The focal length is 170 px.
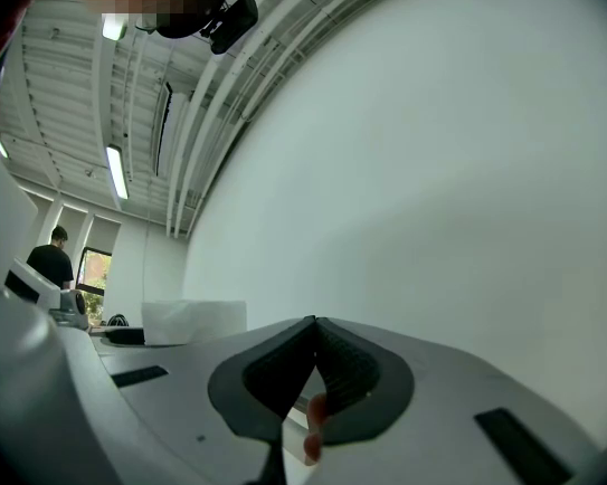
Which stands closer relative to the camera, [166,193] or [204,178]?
[204,178]

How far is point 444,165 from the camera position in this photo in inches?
6.15

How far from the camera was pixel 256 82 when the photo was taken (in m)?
1.019

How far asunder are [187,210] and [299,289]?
9.932 feet

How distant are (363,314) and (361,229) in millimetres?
119

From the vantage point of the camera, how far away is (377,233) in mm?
217

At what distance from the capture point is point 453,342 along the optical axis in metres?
0.119

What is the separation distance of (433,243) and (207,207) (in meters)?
2.148

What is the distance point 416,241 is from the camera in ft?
0.568

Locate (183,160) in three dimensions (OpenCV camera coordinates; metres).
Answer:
(-1.435, -0.949, 1.650)

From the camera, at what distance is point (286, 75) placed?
38.19 inches

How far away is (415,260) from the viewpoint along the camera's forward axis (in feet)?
0.560

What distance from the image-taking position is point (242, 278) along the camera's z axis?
54.2 centimetres

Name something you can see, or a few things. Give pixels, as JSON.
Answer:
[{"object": "window", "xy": [97, 282]}, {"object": "person", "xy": [53, 262]}]

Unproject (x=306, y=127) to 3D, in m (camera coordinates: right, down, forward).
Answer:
(0.007, -0.353, 0.455)

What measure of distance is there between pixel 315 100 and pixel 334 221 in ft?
1.608

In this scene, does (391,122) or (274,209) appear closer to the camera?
(391,122)

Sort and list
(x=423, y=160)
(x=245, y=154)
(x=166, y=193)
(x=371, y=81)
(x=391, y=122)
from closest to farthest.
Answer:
(x=423, y=160) → (x=391, y=122) → (x=371, y=81) → (x=245, y=154) → (x=166, y=193)
